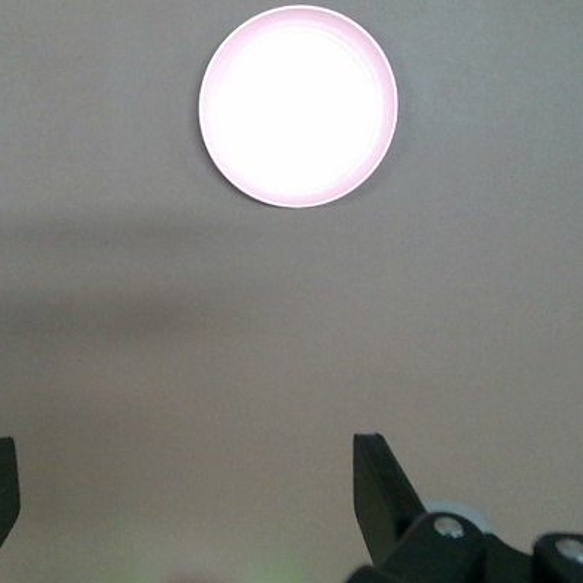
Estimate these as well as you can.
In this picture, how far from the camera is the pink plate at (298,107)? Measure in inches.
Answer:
That's 23.0 in.
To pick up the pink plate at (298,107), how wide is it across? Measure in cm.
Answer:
Somewhere near 20.1 cm.
